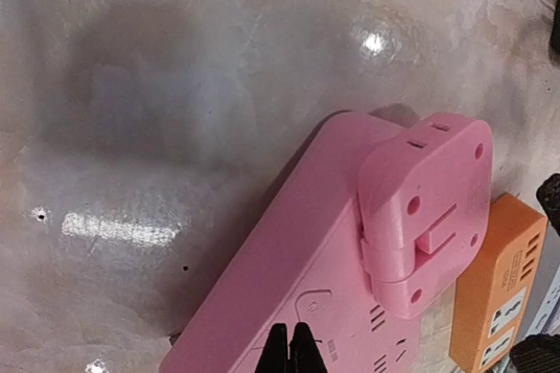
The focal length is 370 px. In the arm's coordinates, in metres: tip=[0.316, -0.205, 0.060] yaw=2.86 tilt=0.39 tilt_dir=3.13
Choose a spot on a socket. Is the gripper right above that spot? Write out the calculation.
Socket: at (493, 289)
Where the gripper would land: (267, 299)
Offset right in the picture ≈ 0.137 m
Offset up in the picture ≈ -0.058 m (measured parallel to the ground, though from here the point appears above the landing spot)
Picture right, in the arm's axes = (cos(yaw), sin(yaw)) = (cos(2.86), sin(2.86)) = (-0.961, 0.278)
Picture up, in the arm's axes = (-sin(yaw), cos(yaw)) = (-0.278, -0.961)
Move = offset right × picture right + offset up × picture up = 0.137 × (-0.961, 0.278) + (-0.058) × (-0.278, -0.961) = (-0.116, 0.094) m
New position = tip + move = (0.316, -0.205) + (-0.116, 0.094) = (0.200, -0.111) m
Distance to move = √((-0.116)² + 0.094²) = 0.149 m
Lined up (within 0.02 m)? 0.149 ≥ 0.02, so no
